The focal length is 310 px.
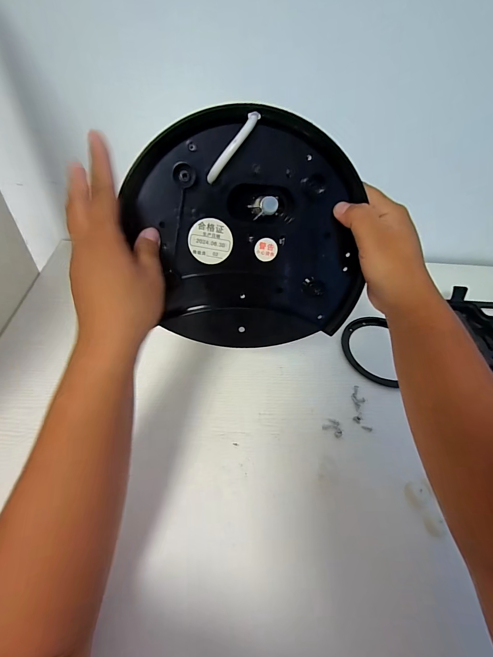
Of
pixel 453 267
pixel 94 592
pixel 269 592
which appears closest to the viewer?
pixel 94 592

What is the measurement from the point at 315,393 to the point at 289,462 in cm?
10.8

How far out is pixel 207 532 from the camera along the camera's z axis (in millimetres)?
309

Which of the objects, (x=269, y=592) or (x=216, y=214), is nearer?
(x=216, y=214)

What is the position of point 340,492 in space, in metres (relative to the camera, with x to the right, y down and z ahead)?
(0.103, 0.180, 0.341)

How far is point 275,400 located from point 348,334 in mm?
178

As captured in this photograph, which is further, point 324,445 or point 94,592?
point 324,445

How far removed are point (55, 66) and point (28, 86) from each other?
46 mm

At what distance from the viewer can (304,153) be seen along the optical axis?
0.25m

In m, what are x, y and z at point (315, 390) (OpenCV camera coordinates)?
(0.098, 0.087, 0.439)

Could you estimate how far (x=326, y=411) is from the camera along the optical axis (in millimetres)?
417

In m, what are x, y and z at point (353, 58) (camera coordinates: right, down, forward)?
(0.355, -0.899, 1.035)

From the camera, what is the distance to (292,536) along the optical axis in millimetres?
316

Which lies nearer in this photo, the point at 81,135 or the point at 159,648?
the point at 159,648

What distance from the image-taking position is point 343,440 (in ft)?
1.28

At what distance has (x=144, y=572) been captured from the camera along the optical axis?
0.889ft

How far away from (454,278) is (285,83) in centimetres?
88.4

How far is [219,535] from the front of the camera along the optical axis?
0.31 m

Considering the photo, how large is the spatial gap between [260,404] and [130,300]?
252 mm

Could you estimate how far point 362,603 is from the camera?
0.921ft

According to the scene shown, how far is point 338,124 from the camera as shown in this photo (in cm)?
118.6

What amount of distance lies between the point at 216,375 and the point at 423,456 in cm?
26.6

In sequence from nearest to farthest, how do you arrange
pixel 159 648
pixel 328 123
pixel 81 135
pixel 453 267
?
pixel 159 648 → pixel 81 135 → pixel 453 267 → pixel 328 123
